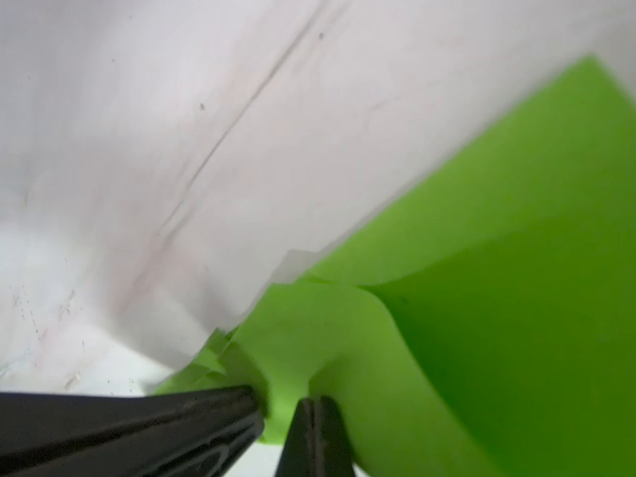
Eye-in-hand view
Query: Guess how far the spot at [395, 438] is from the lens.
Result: That's 7.9 centimetres.
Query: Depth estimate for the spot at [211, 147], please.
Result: The camera is 8.8 centimetres from the spot at [211, 147].
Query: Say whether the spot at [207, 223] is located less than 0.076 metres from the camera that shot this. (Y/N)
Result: N
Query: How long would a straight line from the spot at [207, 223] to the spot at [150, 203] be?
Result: ~2.7 centimetres
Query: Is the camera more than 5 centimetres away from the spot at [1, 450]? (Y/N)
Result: Y
